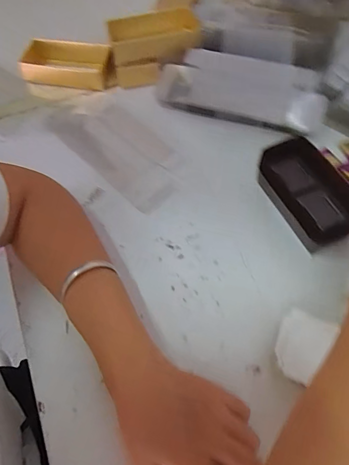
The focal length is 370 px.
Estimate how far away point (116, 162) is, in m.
0.459
